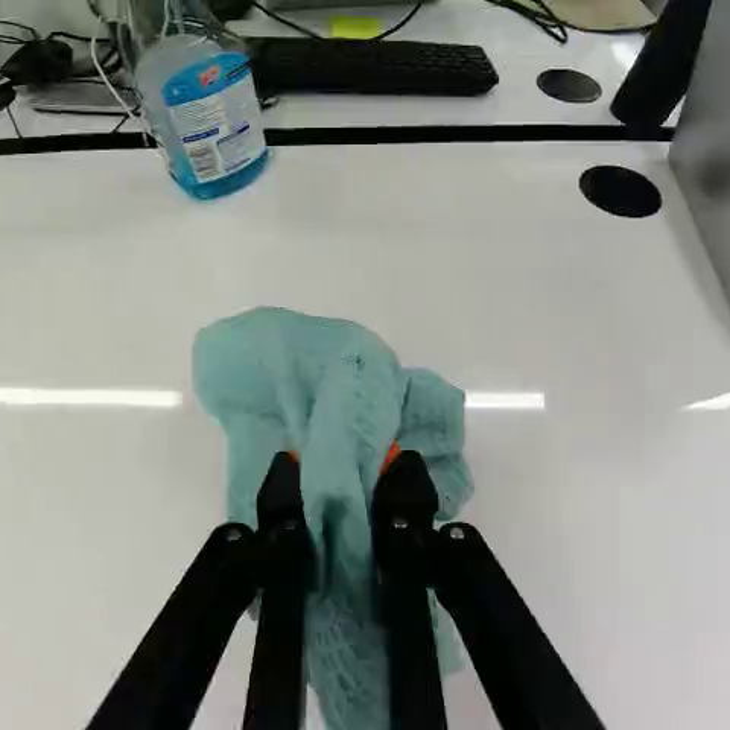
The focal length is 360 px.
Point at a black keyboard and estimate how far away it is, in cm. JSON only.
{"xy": [286, 64], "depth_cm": 46.9}
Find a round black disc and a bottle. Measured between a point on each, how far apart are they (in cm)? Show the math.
Round black disc: at (621, 190), depth ≈ 40.3 cm
Bottle: at (192, 72), depth ≈ 30.6 cm
Offset in the image plane ≈ 44.5 cm
Depth offset = 40.3 − 30.6 = 9.7 cm
Total distance = √(offset in the image plane² + depth offset²) = √(44.5² + 9.7²) = 45.5 cm
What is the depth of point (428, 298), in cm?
33.8
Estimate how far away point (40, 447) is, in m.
0.276
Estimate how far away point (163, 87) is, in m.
0.308
